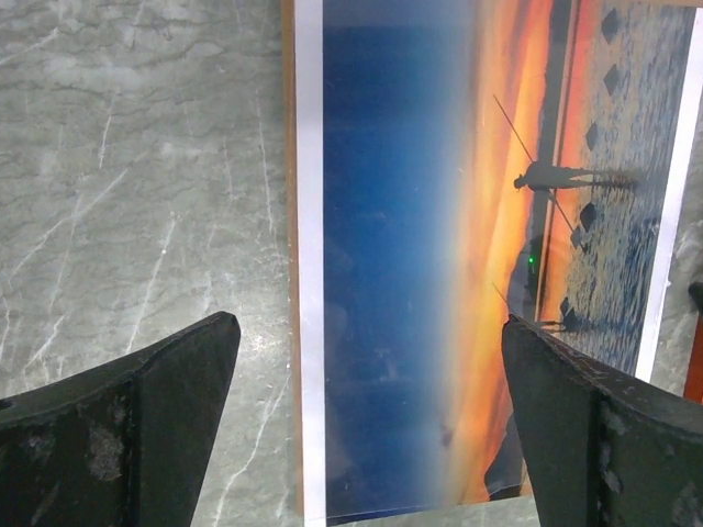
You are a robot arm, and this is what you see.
Who's closer to the camera, the spot at pixel column 54, row 66 or the spot at pixel column 235, row 482?
(1) the spot at pixel column 235, row 482
(2) the spot at pixel column 54, row 66
Answer:
(2) the spot at pixel column 54, row 66
Tell me if the spot at pixel column 387, row 261 is beyond 0.6 m from the camera.
(1) Yes
(2) No
Answer:
(2) No
Is it the spot at pixel column 82, row 211 or the spot at pixel column 327, row 367 that's farther from the camera?
(1) the spot at pixel column 327, row 367
(2) the spot at pixel column 82, row 211
Answer:
(1) the spot at pixel column 327, row 367
Could you estimate how far the spot at pixel column 101, row 59 is from the camera?
(1) 0.164 m
(2) 0.281 m
Answer:
(2) 0.281 m
What's the straight distance from the spot at pixel column 387, row 261 over to the spot at pixel column 526, row 116?
(1) 0.081 m
(2) 0.140 m
Answer:
(2) 0.140 m
